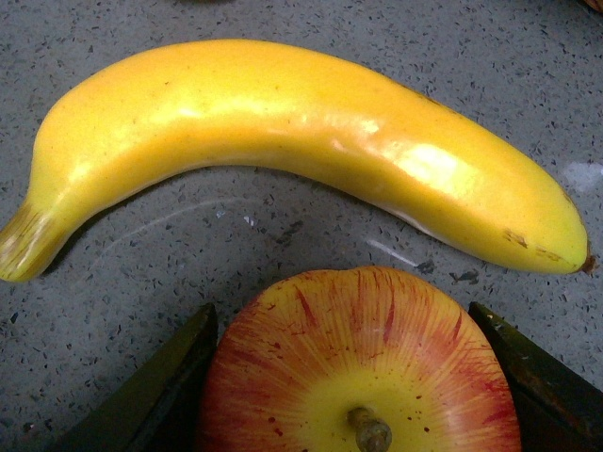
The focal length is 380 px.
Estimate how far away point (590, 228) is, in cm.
15.0
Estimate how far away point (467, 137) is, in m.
0.11
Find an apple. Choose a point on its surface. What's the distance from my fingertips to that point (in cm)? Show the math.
Where the fingertips would meet: at (334, 310), depth: about 10.2 cm
Apple: at (358, 368), depth: about 6.9 cm
Ahead = object depth - fingertip depth = 6.9 - 10.2 = -3.3 cm
Right of the fingertips: about 0.2 cm
Down from the fingertips: about 0.4 cm
Total distance = sqrt(ahead^2 + right^2 + down^2) = sqrt((-3.3)^2 + 0.2^2 + 0.4^2) = 3.3 cm
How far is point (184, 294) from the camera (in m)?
0.13
